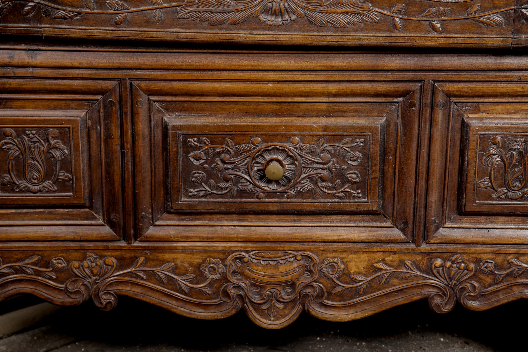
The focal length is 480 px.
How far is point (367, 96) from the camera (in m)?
0.68
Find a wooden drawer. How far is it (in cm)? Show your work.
Position in the image: (289, 133)
Endpoints: (134, 161), (415, 161)
Size in the image = 415 - 134 = 281 px
Physical size ≈ 40.0 cm
Depth = focal length · physical size / size in the image = 480 · 40.0 / 281 = 68.3 cm
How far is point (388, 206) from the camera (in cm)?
70.3
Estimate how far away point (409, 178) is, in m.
0.69
